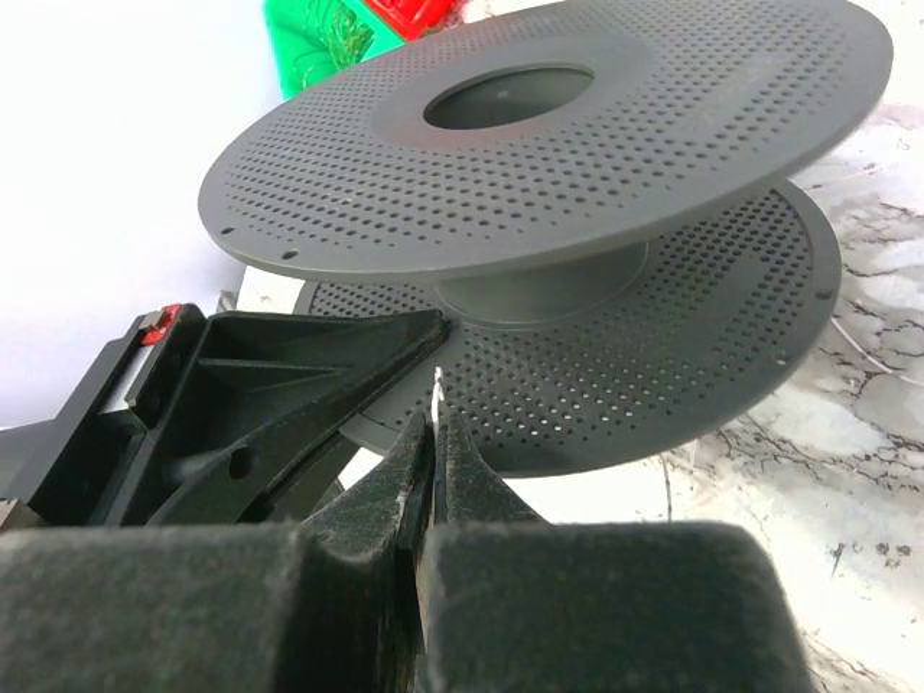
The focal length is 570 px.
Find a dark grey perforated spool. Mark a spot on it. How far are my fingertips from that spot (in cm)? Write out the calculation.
Where the fingertips would meet: pixel (444, 425), depth ≈ 14.9 cm
Dark grey perforated spool: pixel (711, 97), depth ≈ 13.0 cm
Ahead = object depth - fingertip depth = 13.0 - 14.9 = -1.9 cm
Right of the fingertips ≈ 6.3 cm
Down from the fingertips ≈ -7.8 cm
Total distance = sqrt(ahead^2 + right^2 + down^2) = sqrt((-1.9)^2 + 6.3^2 + (-7.8)^2) = 10.2 cm
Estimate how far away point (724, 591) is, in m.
0.03
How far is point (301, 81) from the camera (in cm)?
53.5
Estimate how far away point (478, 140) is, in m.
0.15
